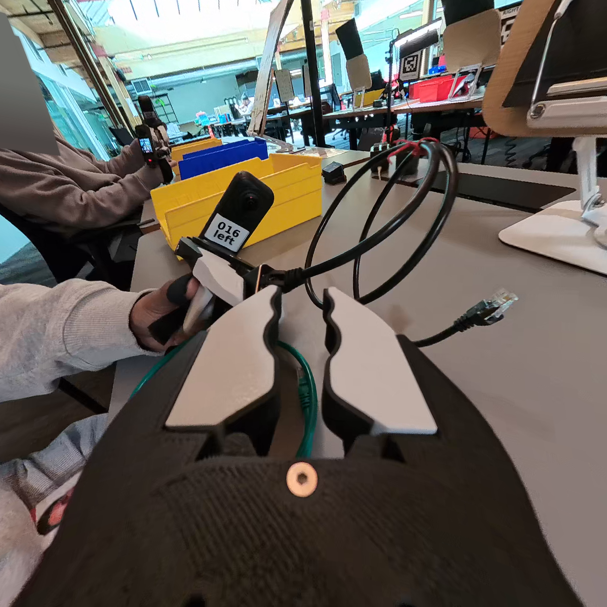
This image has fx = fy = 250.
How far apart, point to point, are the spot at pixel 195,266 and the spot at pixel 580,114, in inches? The actual distance between the spot at pixel 195,266 and the spot at pixel 580,114 is close to 13.1 in.
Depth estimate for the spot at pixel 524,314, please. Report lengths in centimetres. In camera coordinates, the spot at pixel 524,314 has a depth of 23.4 cm.
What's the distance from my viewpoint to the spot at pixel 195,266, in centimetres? Along the camera's viewing axis, the spot at pixel 195,266 is 18.5 cm out.
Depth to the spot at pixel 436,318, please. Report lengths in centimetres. Measured from the camera, the spot at pixel 436,318 is 25.1 cm away.
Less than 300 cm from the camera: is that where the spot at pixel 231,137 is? Yes
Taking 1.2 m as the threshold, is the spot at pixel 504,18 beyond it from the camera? Yes
